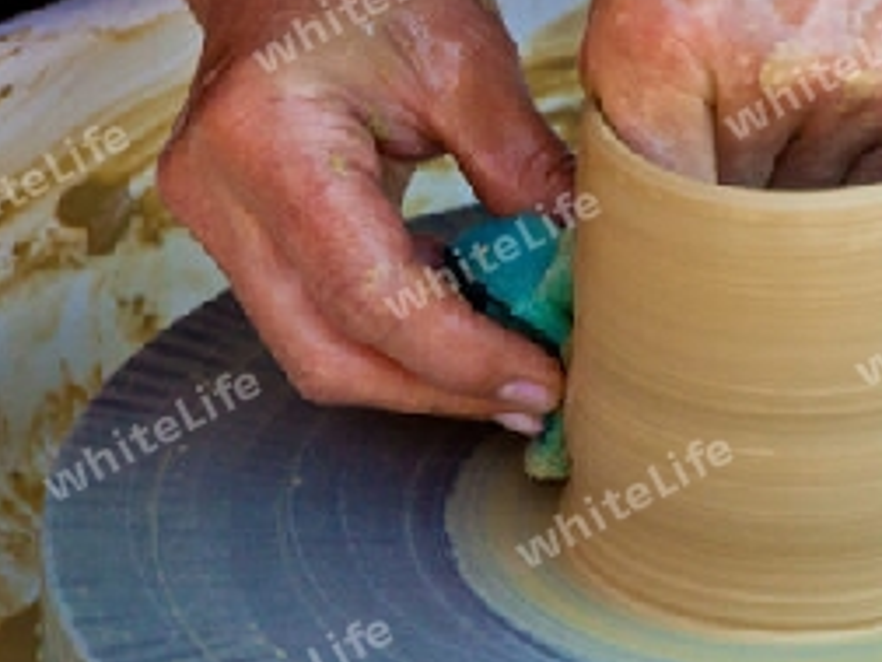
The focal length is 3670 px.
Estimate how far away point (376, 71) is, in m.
0.913
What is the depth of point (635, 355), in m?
0.823
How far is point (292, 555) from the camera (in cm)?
87.5
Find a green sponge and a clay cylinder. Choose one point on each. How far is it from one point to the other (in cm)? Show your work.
Green sponge: at (523, 302), depth ≈ 88.0 cm
Clay cylinder: at (799, 383), depth ≈ 81.0 cm
Difference across the image ≈ 6.3 cm
Depth difference = 88.0 − 81.0 = 7.0 cm
Straight-line distance = √(difference across the image² + depth difference²) = √(6.3² + 7.0²) = 9.4 cm
